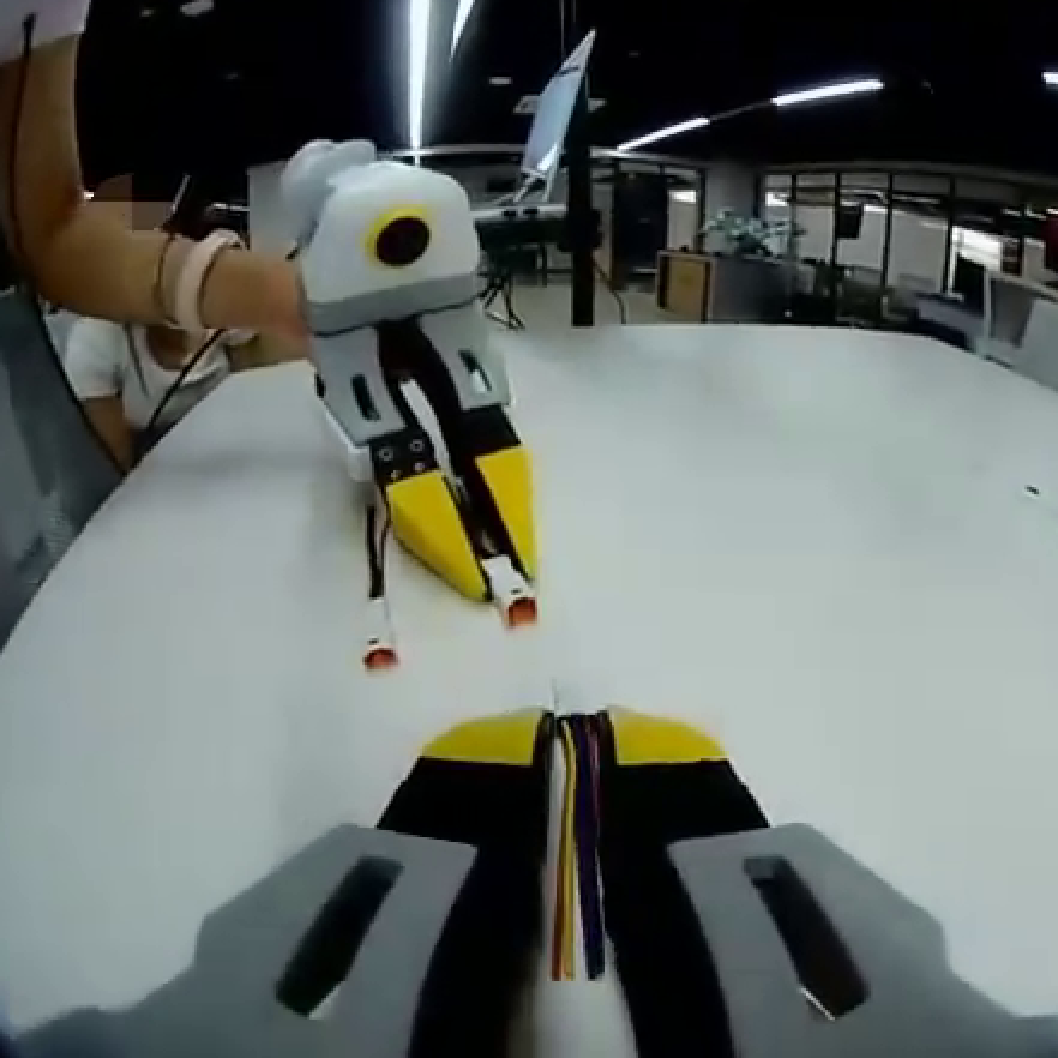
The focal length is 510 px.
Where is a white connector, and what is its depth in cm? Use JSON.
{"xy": [512, 591], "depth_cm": 17.1}
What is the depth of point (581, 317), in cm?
78.4
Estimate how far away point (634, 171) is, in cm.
518.2
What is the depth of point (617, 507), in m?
0.232
